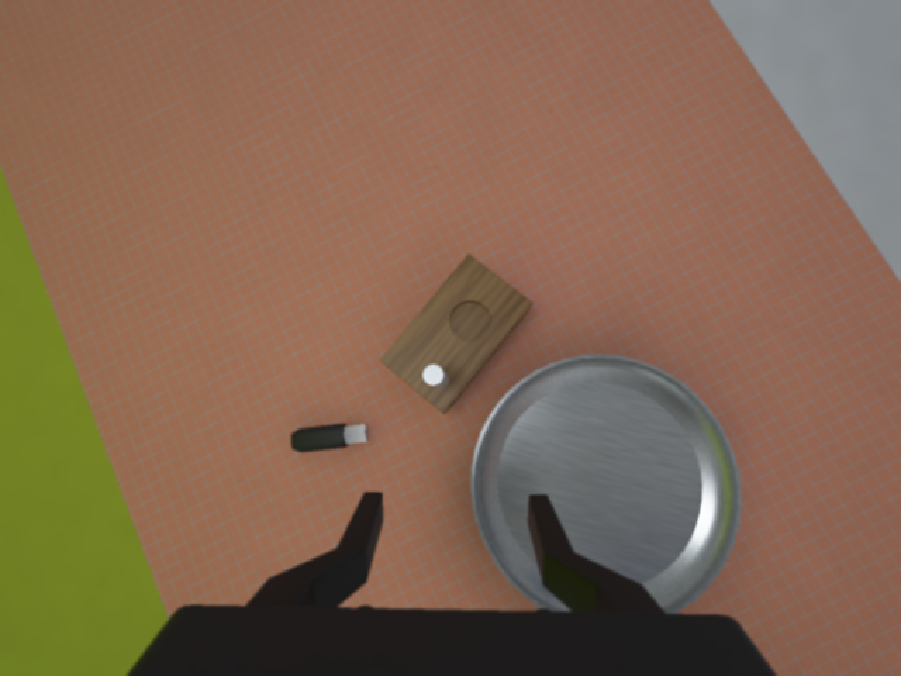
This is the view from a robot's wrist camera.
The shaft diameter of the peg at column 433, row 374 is 0.4 inches.
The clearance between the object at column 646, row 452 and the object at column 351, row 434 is 2.9 inches.
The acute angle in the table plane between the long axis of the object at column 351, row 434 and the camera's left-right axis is 7 deg.
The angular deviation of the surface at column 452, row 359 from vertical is 90 deg.
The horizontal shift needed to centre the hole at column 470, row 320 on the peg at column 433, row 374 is 1.7 inches.
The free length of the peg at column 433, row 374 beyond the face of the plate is 1.9 inches.
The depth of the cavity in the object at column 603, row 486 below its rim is 0.5 inches.
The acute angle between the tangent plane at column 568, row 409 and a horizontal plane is 0 deg.
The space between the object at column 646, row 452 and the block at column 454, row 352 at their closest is 0.9 inches.
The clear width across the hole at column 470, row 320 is 1.0 inches.
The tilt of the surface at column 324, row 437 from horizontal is 1 deg.
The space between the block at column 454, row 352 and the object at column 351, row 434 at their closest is 1.6 inches.
